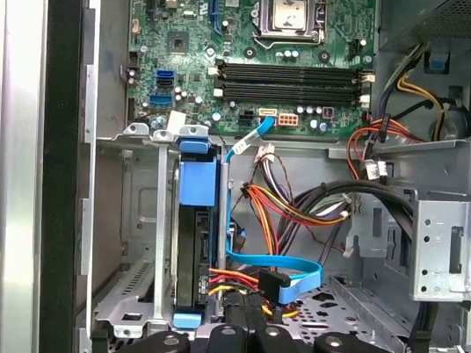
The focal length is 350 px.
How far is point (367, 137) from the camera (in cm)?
34.9
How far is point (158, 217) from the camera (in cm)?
21.6
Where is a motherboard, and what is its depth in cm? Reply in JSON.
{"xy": [241, 41], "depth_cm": 35.2}
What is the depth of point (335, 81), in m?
0.35
